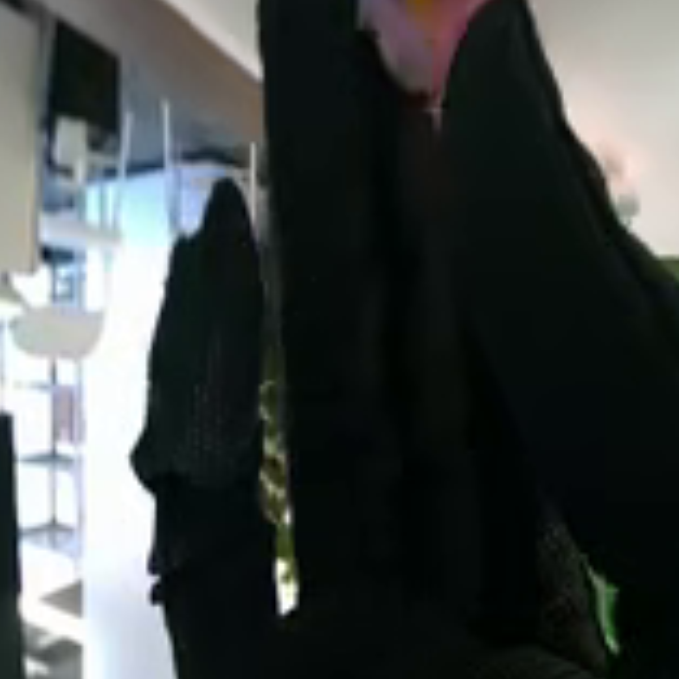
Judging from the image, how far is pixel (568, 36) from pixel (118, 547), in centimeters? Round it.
Looks like 332 centimeters.
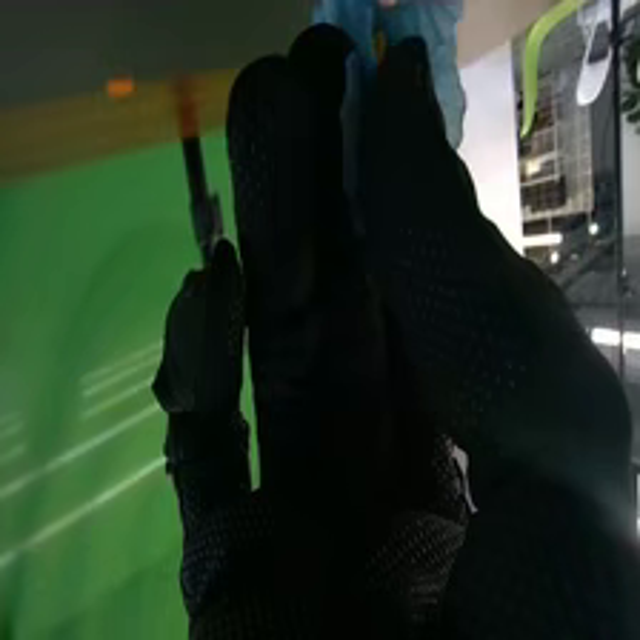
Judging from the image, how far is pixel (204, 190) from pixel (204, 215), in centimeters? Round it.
Looks like 2 centimeters.
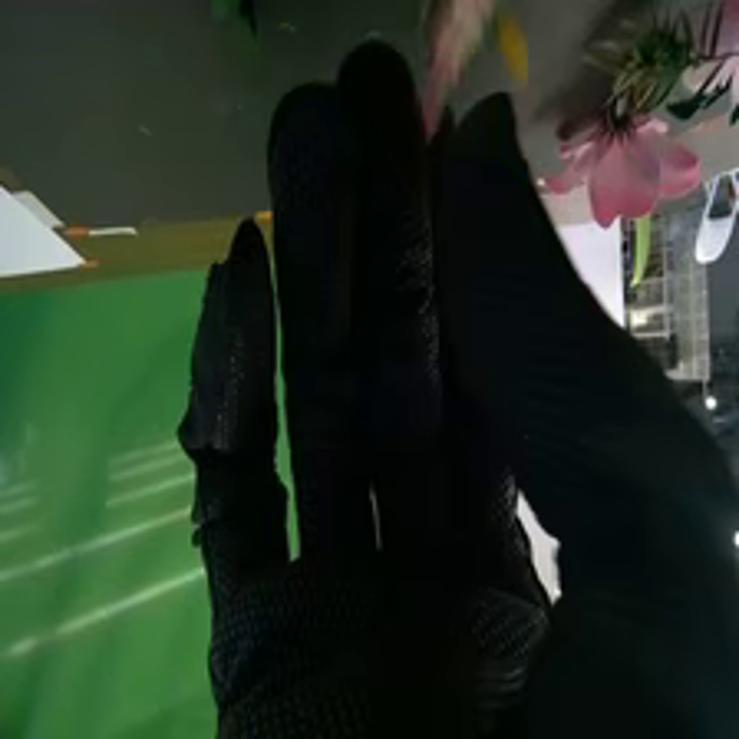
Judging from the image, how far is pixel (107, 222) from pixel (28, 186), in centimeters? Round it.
Looks like 6 centimeters.
